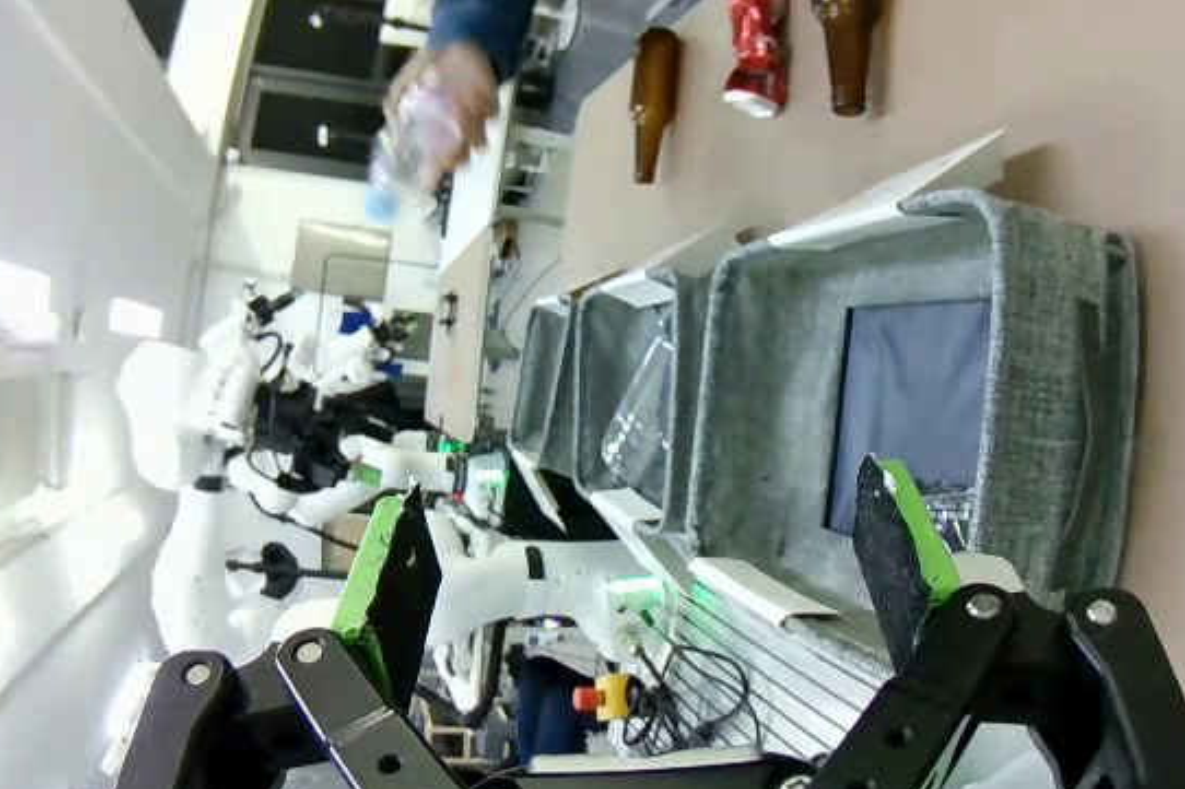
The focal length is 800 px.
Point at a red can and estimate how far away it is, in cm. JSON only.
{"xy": [753, 40], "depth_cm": 68.8}
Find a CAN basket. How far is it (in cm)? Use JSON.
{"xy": [1035, 339], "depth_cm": 29.7}
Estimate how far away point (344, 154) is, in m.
5.034
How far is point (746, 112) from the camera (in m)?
0.757
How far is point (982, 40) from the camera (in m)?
0.449
